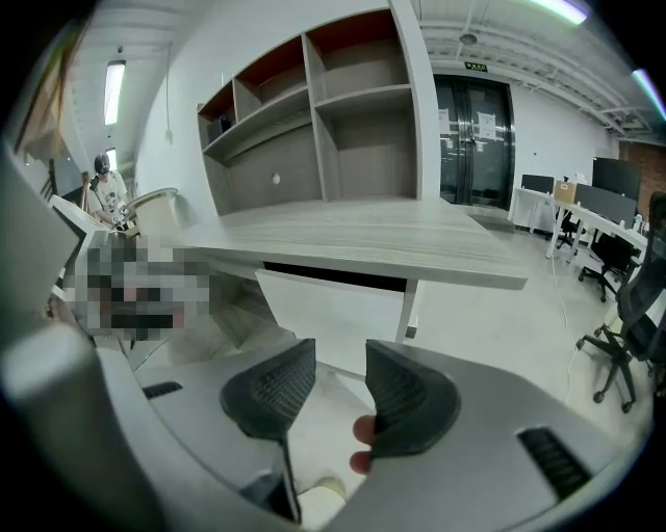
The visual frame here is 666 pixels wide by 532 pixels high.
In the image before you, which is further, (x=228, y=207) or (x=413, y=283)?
(x=228, y=207)

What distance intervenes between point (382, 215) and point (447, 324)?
90.3 cm

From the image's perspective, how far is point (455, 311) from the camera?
0.841 m

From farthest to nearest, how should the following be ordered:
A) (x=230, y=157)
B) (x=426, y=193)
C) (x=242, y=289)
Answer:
(x=242, y=289) → (x=230, y=157) → (x=426, y=193)

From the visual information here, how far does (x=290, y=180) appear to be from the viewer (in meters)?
0.570

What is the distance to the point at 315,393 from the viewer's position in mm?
569

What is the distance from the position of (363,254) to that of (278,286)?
0.134 meters

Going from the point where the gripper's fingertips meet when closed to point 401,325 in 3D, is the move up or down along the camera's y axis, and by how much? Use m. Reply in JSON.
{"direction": "down", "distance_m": 0.023}

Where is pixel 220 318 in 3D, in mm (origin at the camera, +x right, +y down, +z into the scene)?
(-605, 279, 687)

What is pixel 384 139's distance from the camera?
0.384 meters

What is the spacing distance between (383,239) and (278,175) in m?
0.626

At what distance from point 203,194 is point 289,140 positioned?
0.859m

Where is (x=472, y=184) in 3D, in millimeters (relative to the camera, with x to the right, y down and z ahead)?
(2418, -1432, 2081)

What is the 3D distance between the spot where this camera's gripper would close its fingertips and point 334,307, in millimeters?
75

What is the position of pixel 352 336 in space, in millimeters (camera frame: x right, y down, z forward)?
(21, 97, 202)

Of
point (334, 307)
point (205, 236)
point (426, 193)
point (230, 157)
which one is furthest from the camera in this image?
point (230, 157)

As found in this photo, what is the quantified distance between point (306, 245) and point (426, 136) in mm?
490

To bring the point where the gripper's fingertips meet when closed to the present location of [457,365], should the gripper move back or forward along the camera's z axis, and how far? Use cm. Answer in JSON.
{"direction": "back", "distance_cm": 5.3}

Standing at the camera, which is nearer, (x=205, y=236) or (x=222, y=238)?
(x=222, y=238)

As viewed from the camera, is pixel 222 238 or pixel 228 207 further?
pixel 228 207

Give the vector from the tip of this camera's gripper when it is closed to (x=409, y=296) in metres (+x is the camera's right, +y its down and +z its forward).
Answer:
(0.085, -0.019, 0.051)

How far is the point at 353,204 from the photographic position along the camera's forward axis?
0.351m

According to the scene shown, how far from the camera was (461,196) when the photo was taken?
90.00 inches

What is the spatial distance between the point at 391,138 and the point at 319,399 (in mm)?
984

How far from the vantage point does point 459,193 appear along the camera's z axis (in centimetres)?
227.9

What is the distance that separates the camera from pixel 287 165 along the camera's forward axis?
1.780ft

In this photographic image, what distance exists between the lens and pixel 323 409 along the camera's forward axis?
50.6 cm
